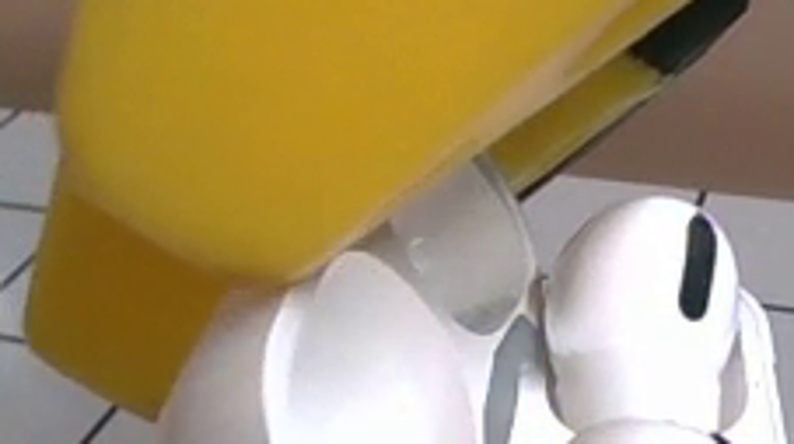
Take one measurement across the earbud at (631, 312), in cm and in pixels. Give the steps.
True span ≈ 1.4 cm
Endpoints: (547, 312), (736, 312)
Span in the image = 736 − 547 = 189 px
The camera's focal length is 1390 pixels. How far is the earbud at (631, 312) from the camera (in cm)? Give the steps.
Distance = focal length × true span ÷ span in the image = 1390 × 1.4 ÷ 189 = 10.3 cm
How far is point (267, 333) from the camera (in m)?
0.073
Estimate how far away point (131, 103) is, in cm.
7.1
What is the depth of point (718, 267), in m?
0.102
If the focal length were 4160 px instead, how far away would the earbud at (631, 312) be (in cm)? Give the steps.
Distance = focal length × true span ÷ span in the image = 4160 × 1.4 ÷ 189 = 30.8 cm
